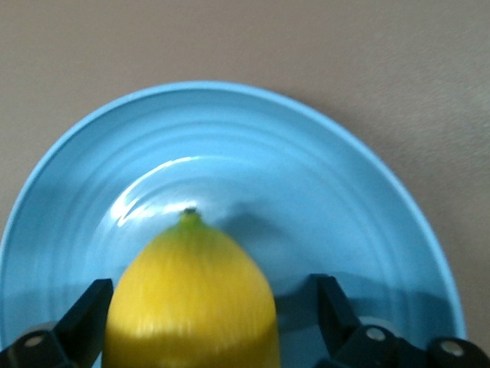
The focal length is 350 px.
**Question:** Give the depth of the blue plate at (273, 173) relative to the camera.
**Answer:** 14.8 centimetres

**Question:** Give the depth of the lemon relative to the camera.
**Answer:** 11.0 centimetres

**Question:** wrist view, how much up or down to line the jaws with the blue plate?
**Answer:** 5.3 centimetres up

